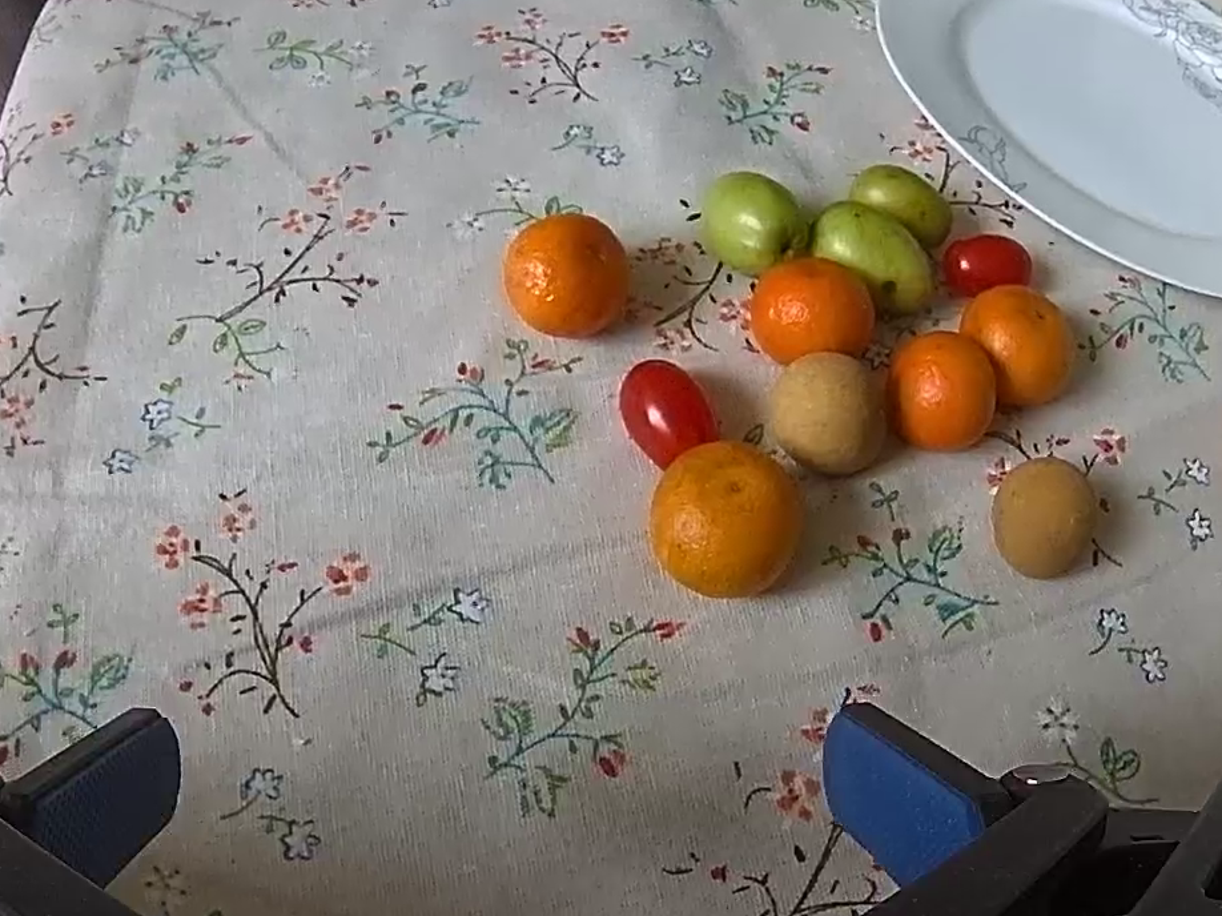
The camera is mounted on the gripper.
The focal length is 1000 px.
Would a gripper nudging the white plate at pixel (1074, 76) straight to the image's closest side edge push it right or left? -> right
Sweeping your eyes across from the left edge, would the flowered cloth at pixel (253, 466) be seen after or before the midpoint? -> before
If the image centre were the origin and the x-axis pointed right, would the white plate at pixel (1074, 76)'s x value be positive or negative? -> positive
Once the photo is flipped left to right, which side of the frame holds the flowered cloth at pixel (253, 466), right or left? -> right
